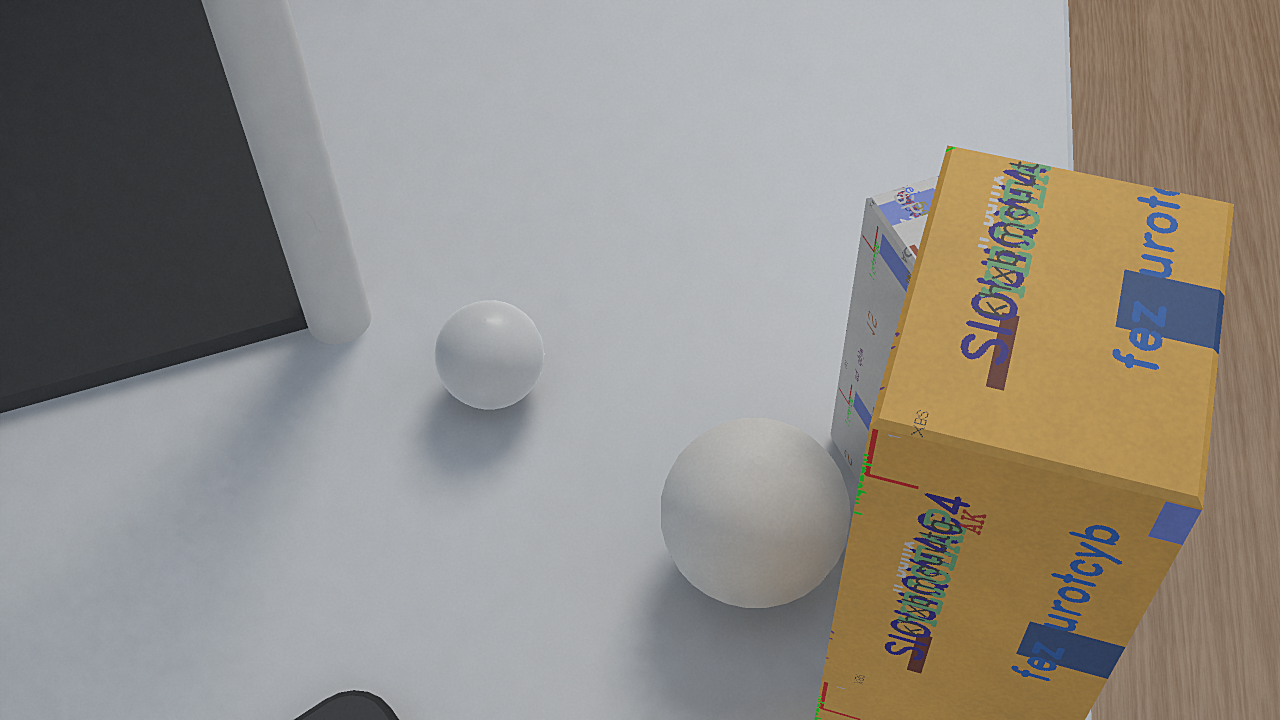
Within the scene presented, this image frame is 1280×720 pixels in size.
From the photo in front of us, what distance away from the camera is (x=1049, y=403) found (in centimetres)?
15.8

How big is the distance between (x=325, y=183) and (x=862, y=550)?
0.669 feet

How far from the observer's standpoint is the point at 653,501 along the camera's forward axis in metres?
0.351

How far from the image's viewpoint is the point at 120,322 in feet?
1.250

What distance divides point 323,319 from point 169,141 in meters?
0.092

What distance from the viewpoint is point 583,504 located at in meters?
0.351

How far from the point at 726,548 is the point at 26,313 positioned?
0.677 ft

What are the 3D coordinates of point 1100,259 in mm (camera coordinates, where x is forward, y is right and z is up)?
(170, 55, 12)

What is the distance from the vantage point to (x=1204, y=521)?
3.707ft

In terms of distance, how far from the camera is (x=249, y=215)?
1.325 ft

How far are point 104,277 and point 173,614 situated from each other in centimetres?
10.6

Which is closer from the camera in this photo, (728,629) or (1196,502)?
(1196,502)

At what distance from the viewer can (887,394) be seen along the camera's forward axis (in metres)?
0.159

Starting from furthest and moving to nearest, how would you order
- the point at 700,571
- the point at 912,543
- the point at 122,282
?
1. the point at 122,282
2. the point at 700,571
3. the point at 912,543

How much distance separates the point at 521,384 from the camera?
35.4cm

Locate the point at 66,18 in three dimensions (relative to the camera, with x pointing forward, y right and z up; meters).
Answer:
(0.458, -0.184, 0.110)

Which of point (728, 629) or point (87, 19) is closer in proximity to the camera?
point (728, 629)

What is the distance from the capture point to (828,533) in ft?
1.011

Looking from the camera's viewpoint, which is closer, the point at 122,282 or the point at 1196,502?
the point at 1196,502

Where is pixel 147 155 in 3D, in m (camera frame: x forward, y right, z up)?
(0.420, -0.145, 0.060)

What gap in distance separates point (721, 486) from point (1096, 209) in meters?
0.143

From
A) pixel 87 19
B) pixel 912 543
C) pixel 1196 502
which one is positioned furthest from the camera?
pixel 87 19

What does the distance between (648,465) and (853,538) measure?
0.183 m
